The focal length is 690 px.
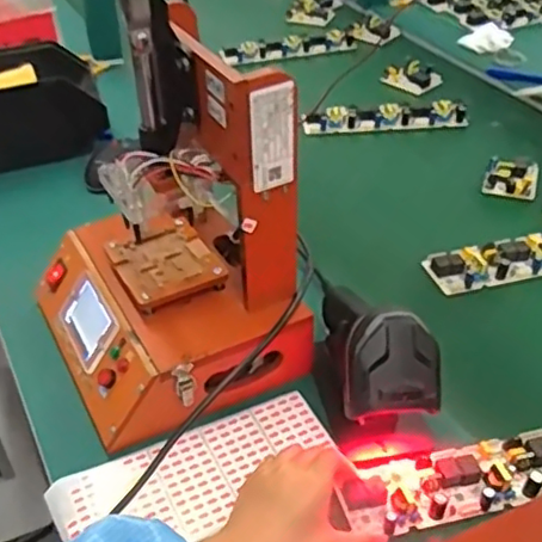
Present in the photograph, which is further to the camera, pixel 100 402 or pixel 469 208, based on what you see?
pixel 469 208

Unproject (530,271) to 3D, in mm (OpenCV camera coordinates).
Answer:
(283, 6, 798)

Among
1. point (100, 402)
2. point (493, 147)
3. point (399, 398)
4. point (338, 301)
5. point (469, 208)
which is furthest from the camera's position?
point (493, 147)

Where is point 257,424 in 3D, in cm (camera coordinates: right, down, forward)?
(-1.3, 14.2, 62.5)

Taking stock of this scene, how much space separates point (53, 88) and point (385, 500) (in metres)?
0.721

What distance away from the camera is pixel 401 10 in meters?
1.457

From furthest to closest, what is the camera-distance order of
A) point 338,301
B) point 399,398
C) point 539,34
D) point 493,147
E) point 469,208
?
1. point 539,34
2. point 493,147
3. point 469,208
4. point 338,301
5. point 399,398

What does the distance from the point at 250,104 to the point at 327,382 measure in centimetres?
27.7

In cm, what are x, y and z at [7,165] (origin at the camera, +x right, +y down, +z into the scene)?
(-38.3, -14.9, 101.0)

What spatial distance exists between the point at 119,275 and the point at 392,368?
0.275 metres

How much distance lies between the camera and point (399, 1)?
1474mm

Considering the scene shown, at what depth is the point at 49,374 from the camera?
0.982 meters

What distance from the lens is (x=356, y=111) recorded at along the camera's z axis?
1.106 m

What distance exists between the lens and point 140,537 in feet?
1.471

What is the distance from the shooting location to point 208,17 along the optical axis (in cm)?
187.0

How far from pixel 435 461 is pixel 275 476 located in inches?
5.57

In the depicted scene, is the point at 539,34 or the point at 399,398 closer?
the point at 399,398

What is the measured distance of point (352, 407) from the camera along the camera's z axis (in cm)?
54.3

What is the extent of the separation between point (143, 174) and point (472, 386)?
0.390m

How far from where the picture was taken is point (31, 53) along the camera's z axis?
42.04 inches

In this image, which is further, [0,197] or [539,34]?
[539,34]

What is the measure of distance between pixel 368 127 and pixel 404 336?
1.986ft

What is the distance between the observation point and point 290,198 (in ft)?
1.904
